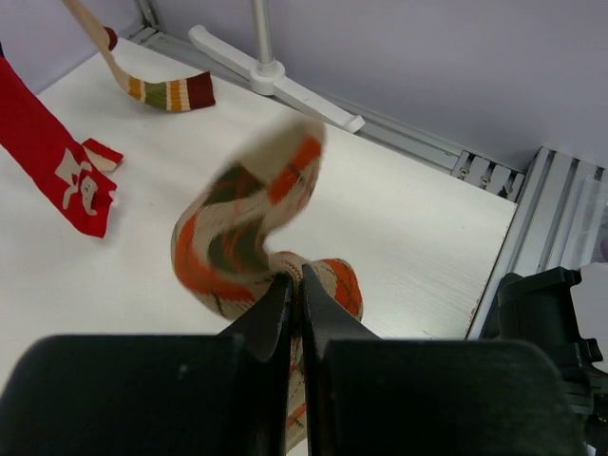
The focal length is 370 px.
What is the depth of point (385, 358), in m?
0.033
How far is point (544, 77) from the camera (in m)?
0.440
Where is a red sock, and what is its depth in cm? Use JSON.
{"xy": [36, 140], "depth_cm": 32.9}
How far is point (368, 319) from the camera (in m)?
0.387
